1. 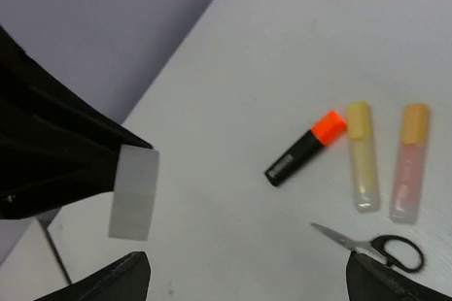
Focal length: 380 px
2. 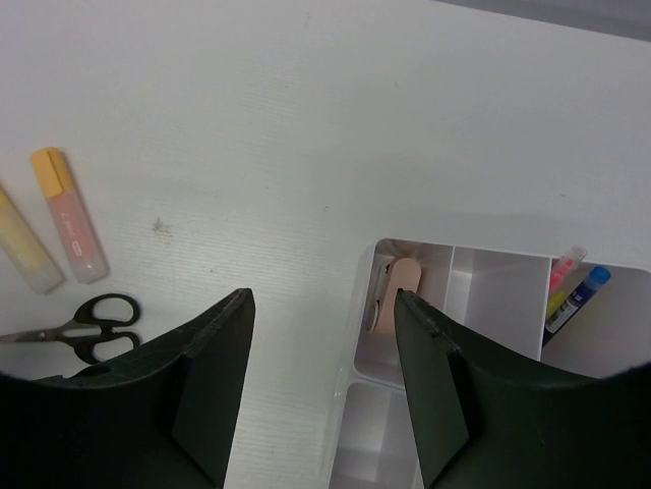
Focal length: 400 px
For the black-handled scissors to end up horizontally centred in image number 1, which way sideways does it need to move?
Left.
